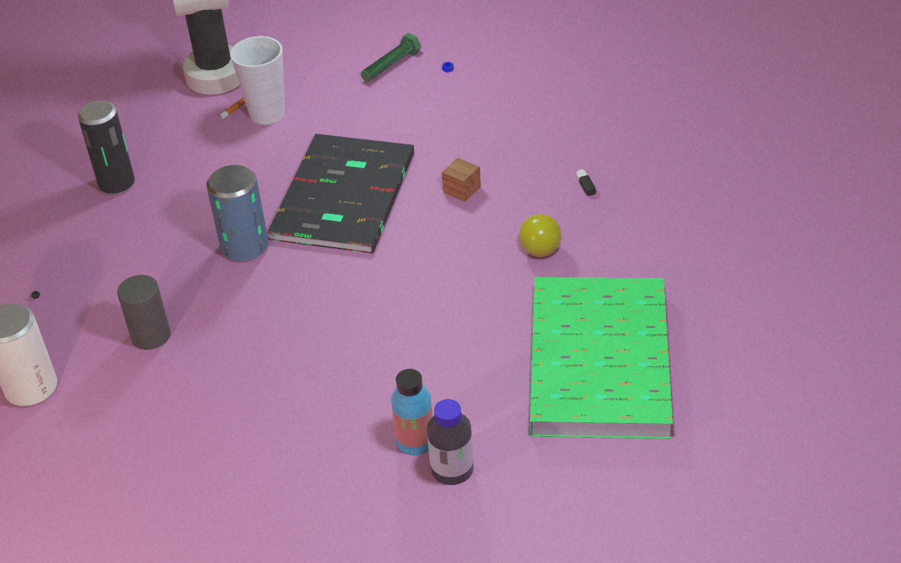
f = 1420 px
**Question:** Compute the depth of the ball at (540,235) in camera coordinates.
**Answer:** 1.86 meters

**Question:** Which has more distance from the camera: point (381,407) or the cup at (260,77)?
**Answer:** the cup at (260,77)

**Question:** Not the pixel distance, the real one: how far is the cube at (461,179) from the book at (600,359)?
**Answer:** 0.37 meters

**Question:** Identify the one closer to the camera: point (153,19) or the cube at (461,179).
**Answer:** the cube at (461,179)

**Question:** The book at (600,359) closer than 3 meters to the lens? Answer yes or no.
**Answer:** yes

